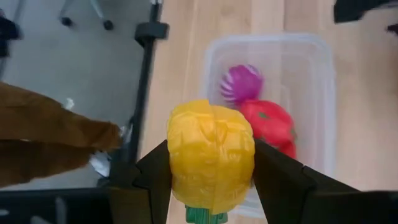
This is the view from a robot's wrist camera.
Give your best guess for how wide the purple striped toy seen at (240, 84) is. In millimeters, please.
53 mm
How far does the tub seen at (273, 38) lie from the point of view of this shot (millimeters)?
208 mm
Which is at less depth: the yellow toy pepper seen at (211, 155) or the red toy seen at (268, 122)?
the yellow toy pepper
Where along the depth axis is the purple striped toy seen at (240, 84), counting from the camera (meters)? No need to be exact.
0.24 m
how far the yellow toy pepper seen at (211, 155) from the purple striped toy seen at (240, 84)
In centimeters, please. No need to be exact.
17 cm
